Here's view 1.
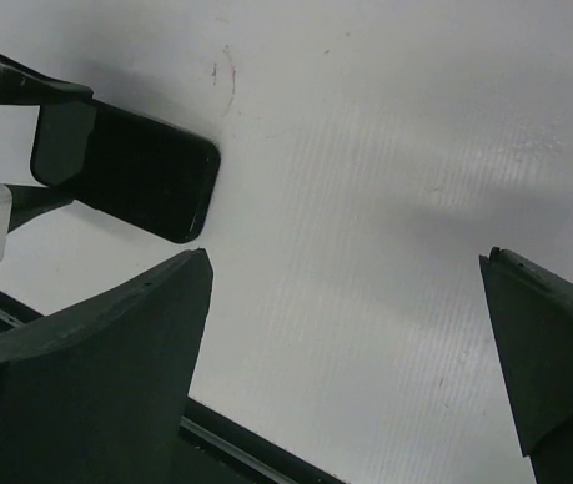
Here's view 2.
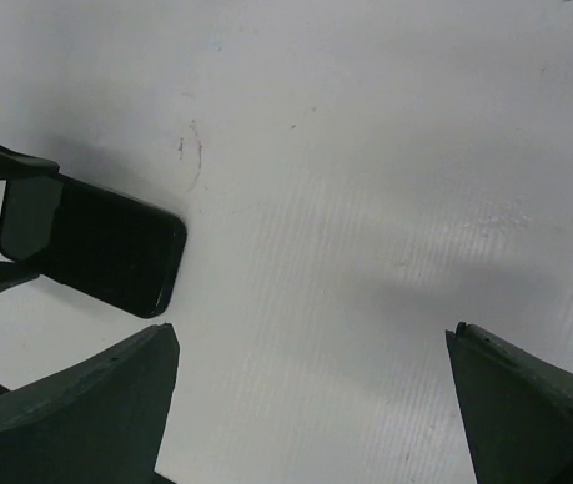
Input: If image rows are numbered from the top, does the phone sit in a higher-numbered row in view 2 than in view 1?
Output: yes
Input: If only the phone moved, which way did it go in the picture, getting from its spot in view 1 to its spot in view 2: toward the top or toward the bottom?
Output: toward the bottom
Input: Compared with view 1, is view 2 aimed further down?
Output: no
